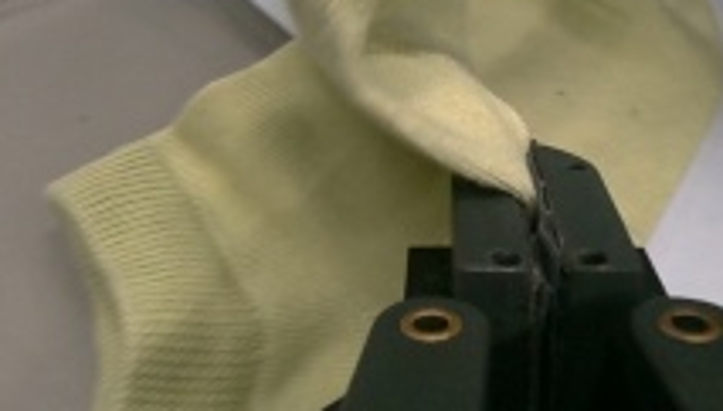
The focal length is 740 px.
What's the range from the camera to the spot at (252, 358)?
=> 10.5 cm
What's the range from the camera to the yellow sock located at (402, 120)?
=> 9.7 cm
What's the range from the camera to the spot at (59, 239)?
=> 12.9 cm
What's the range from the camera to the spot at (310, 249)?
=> 11.6 cm
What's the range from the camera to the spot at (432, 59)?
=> 10.4 cm
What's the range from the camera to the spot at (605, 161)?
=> 15.4 cm
